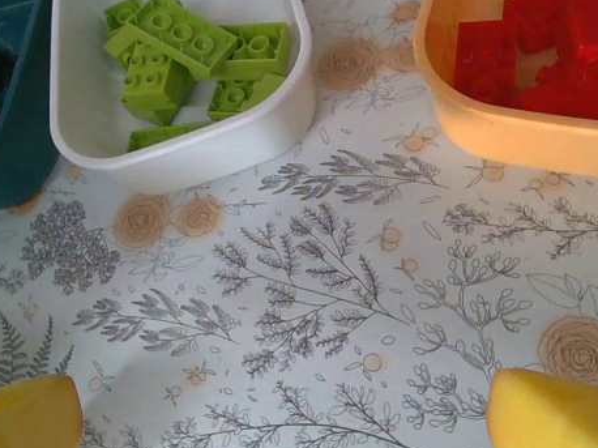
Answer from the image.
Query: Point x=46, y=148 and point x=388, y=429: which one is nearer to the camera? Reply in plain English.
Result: Of point x=46, y=148 and point x=388, y=429, the camera is closer to point x=388, y=429.
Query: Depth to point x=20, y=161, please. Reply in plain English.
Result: The depth of point x=20, y=161 is 33.2 cm.
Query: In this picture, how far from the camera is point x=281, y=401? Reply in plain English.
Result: The camera is separated from point x=281, y=401 by 26.5 cm.
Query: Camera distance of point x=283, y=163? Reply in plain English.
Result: Measured from the camera, point x=283, y=163 is 32.2 cm away.
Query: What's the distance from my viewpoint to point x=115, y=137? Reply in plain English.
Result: From the viewpoint of this photo, point x=115, y=137 is 35.1 cm away.
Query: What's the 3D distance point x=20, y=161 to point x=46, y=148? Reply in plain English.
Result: The distance of point x=20, y=161 from point x=46, y=148 is about 2.6 cm.
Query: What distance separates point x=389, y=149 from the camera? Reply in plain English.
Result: The camera depth at point x=389, y=149 is 30.8 cm.
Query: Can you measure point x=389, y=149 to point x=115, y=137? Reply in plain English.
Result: The estimated distance from point x=115, y=137 to point x=389, y=149 is 18.9 cm.
